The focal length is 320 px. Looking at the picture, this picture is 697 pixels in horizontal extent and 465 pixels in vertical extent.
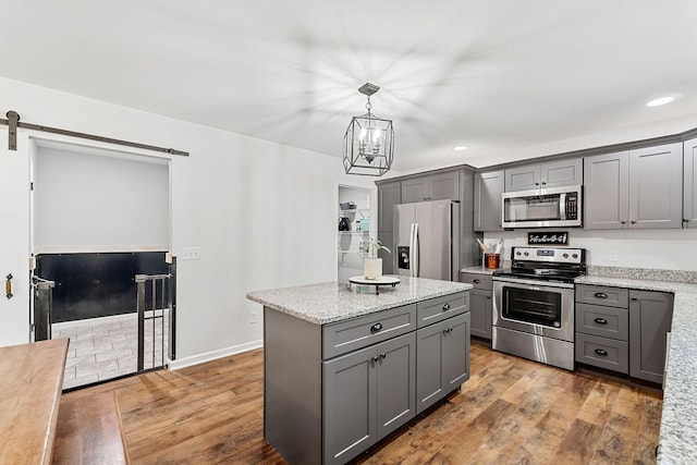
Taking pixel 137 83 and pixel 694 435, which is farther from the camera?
pixel 137 83

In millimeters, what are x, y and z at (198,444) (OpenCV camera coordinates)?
(-941, 1334, 2010)

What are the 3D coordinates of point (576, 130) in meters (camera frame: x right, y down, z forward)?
(2.39, -1.07, 3.35)

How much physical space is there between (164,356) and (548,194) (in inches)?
177

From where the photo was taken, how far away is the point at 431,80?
7.48 ft

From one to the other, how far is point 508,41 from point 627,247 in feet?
9.07

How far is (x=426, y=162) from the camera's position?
488 cm

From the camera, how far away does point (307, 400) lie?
1.71 meters

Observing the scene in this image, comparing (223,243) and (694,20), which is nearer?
(694,20)

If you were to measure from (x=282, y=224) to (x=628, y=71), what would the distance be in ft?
11.1

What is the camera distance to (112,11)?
1.62 meters

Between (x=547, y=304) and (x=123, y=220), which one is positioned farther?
(x=123, y=220)

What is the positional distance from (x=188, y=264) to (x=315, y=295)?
1.79 meters

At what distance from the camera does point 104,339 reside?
4.08 m

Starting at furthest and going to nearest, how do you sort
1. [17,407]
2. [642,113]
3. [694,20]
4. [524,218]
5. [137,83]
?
[524,218] → [642,113] → [137,83] → [694,20] → [17,407]

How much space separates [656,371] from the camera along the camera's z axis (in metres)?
2.72

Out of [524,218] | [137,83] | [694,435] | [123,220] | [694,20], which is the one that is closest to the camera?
[694,435]

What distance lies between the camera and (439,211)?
4082 mm

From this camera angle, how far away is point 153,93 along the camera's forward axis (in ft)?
8.38

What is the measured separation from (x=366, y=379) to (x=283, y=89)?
84.0 inches

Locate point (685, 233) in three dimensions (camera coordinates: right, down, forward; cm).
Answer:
(316, 1, 300)

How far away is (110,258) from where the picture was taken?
193 inches

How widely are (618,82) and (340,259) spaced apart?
3.77 m
